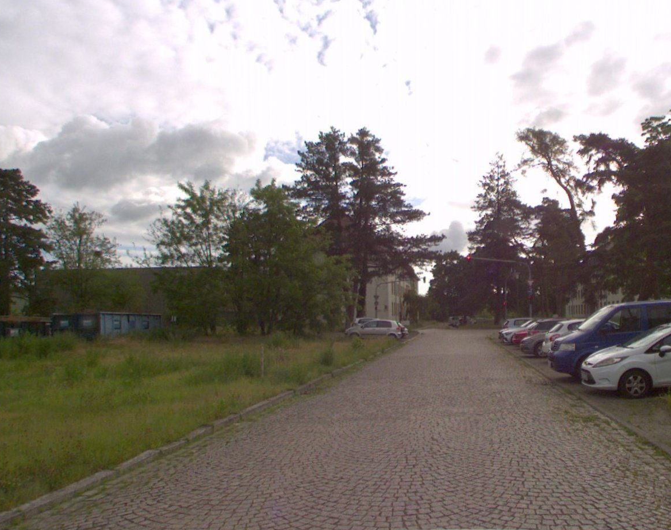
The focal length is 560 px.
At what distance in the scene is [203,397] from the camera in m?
11.5

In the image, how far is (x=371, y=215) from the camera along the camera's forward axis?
52.8 meters

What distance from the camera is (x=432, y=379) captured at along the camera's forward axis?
13.7 meters

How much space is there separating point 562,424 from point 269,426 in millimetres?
4379

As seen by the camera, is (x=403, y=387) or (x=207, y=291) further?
(x=207, y=291)

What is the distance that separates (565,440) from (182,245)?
3292cm

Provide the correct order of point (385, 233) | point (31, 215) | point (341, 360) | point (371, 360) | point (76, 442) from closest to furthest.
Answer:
1. point (76, 442)
2. point (341, 360)
3. point (371, 360)
4. point (385, 233)
5. point (31, 215)

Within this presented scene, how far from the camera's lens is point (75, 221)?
6750 centimetres

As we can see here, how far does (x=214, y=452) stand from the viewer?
7139 mm

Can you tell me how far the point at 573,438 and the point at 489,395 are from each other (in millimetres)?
4269

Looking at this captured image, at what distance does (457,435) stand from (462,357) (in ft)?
48.1

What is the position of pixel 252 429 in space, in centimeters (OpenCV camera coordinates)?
(-116, 244, 851)

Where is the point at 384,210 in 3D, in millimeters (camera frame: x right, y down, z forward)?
(5714, -5616, 59936)

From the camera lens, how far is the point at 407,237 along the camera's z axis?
61.6 metres

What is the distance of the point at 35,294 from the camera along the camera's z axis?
238 feet

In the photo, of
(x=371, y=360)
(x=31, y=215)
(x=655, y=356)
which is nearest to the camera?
(x=655, y=356)

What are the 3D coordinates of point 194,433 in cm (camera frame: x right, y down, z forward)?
(-189, 235, 817)

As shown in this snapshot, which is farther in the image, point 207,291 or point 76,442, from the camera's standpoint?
point 207,291

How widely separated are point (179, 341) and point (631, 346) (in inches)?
927

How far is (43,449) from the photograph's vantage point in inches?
276

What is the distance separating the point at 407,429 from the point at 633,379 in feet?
17.8

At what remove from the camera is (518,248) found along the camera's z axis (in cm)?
7303

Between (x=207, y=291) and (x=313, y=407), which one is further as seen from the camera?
(x=207, y=291)
